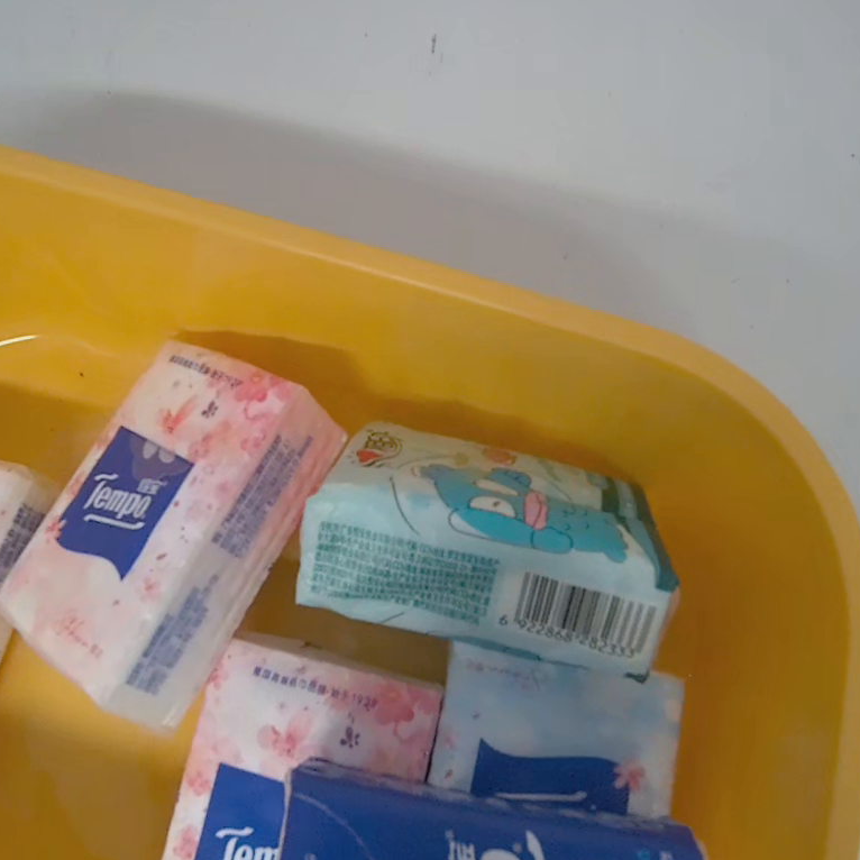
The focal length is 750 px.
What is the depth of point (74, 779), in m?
0.192
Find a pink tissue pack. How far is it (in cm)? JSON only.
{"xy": [295, 704], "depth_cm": 16.0}
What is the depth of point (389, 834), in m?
0.131
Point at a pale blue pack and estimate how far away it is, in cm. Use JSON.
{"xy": [460, 540], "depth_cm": 15.1}
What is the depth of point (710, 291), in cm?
22.8
